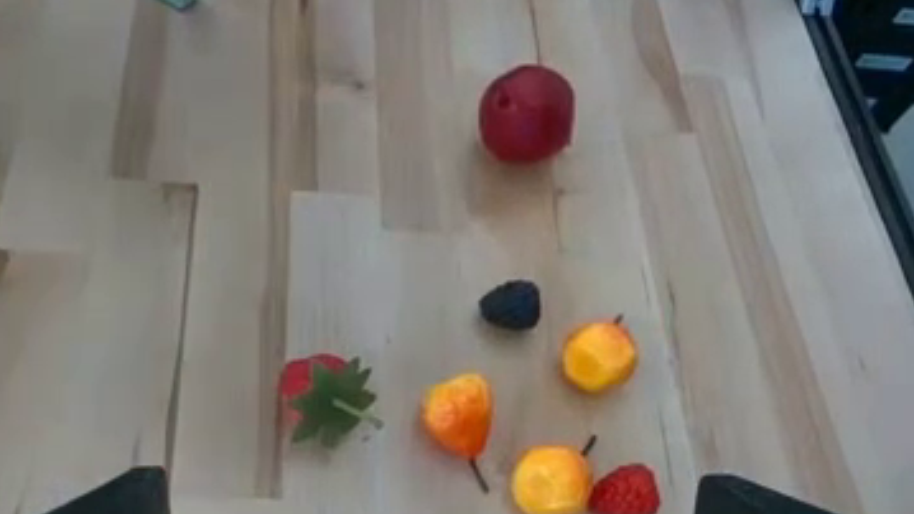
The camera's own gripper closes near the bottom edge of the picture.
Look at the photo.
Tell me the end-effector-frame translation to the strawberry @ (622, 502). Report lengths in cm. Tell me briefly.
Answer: Move the gripper 9.3cm right, 10.8cm down and 19.1cm forward.
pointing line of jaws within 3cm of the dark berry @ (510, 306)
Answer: no
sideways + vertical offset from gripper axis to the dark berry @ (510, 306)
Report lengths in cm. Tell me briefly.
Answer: Go 5.4cm right and 4.6cm down.
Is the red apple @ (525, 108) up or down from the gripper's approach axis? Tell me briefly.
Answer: It's up.
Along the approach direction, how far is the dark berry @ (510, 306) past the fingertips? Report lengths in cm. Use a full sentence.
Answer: The axial distance from the jaws to the dark berry @ (510, 306) is 25.2cm.
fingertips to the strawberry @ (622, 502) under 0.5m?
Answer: yes
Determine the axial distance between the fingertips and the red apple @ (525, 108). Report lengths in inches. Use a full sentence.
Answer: The forward distance from the fingertips along the gripper's axis to the red apple @ (525, 108) is 12.3in.
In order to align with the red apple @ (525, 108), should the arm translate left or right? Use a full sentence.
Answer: In the photo, the red apple @ (525, 108) is found to the right of the gripper.
